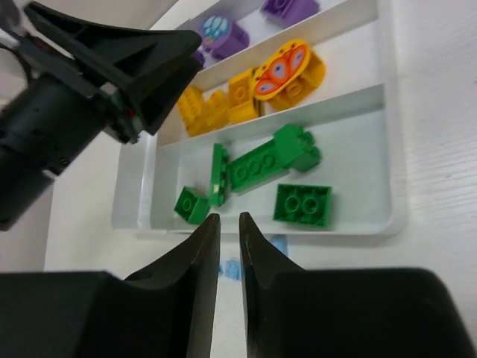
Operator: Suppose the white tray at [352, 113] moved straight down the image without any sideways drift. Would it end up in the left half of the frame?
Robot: no
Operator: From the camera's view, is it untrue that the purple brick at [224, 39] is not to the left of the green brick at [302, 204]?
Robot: yes
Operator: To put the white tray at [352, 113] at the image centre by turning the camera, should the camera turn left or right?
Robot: right
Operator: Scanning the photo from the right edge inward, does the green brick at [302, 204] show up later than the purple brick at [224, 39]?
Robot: no
